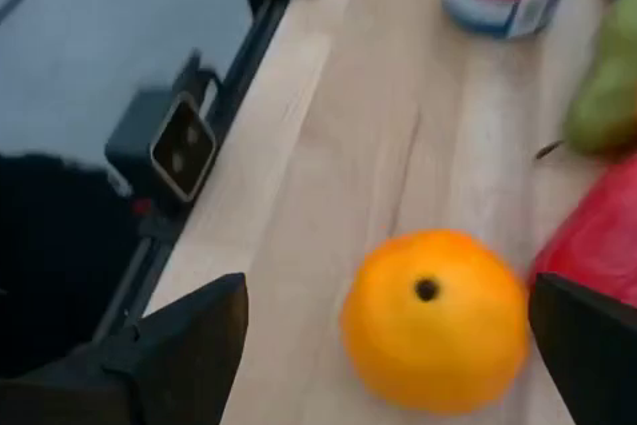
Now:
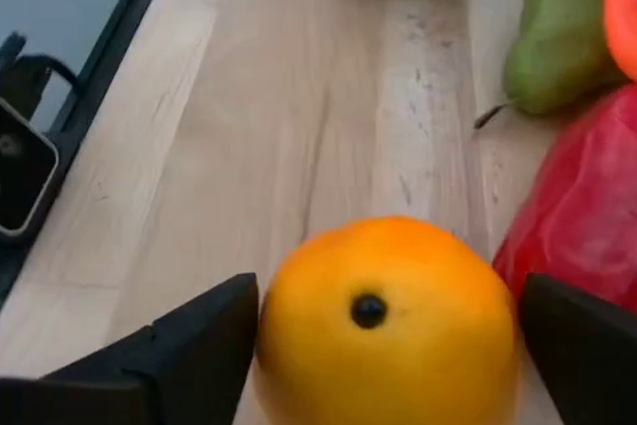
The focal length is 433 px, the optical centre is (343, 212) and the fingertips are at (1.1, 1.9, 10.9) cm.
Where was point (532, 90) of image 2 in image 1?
[586, 133]
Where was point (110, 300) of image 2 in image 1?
[247, 255]
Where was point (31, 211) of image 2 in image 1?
[196, 184]
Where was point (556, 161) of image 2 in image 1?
[598, 194]
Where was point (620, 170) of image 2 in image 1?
[634, 210]
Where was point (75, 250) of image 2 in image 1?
[223, 216]
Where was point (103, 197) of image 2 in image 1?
[243, 179]
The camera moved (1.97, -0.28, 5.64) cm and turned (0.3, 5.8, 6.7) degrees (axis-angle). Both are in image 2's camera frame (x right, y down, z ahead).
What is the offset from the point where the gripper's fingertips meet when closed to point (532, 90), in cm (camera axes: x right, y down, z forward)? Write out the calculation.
Same point in image 1: (586, 133)
Lens distortion: small
With the camera's turn undone = (586, 133) rotated by (-0.3, -5.8, -6.7) degrees = (521, 115)
Parallax in y = 115 - 90 = 25 px
Pixels from centre = 115 - 212 = -97 px
Depth = (focal length × move down - pixels from centre × move ahead) / parallax = (433 × (-0.28) - (-97) × 5.64) / 25 = (-121.24 - (-547.08)) / 25 = 425.84 / 25 = 17.0 cm
Right of the camera = (x - centre x) × depth / focal length = (532 - 343) × 17.0 / 433 = 7.4 cm
Down from the camera = (y - centre y) × depth / focal length = (90 - 212) × 17.0 / 433 = -4.8 cm
Offset = (right, down, depth) - fingertips = (7.4, -4.8, 17.0) - (1.1, 1.9, 10.9) = (6.3, -6.7, 6.1) cm
If I closed now, would that point be between the fingertips? no
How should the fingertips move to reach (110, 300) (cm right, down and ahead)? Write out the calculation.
Same point in image 1: (247, 255)
Lens distortion: small
With the camera's turn undone = (247, 255) rotated by (-0.3, -5.8, -6.7) degrees = (206, 272)
Parallax in x = 206 - 110 = 96 px
Pixels from centre = 206 - 343 = -137 px
Depth = (focal length × move right - pixels from centre × move ahead) / parallax = (433 × 1.97 - (-137) × 5.64) / 96 = (853.01 - (-772.68)) / 96 = 1625.69 / 96 = 16.9 cm
Right of the camera ≈ -9.2 cm
Down from the camera ≈ 3.5 cm
Offset = (right, down, depth) - fingertips = (-9.2, 3.5, 16.9) - (1.1, 1.9, 10.9) = (-10.3, 1.6, 6.0) cm
If I closed now, would that point be between the fingertips? no
